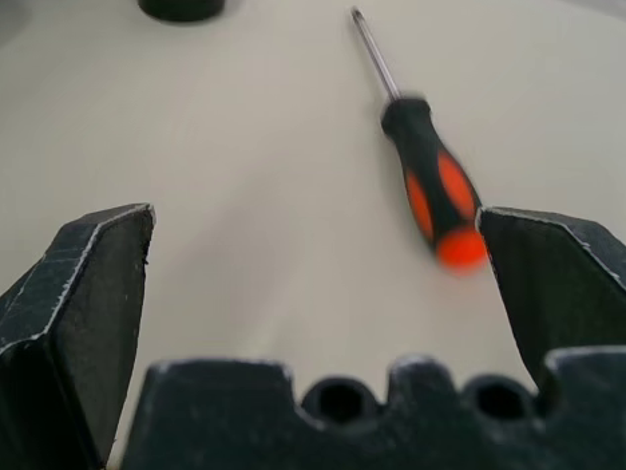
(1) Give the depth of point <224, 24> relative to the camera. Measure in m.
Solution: Estimated at 0.282 metres.
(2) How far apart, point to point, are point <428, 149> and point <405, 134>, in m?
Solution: Just about 0.015 metres.
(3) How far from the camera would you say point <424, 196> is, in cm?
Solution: 21.7 centimetres, roughly.
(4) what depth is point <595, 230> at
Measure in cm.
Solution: Depth: 7.8 centimetres.
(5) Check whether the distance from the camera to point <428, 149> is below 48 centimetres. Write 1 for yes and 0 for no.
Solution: 1
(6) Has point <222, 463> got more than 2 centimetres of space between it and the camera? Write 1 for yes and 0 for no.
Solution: 1
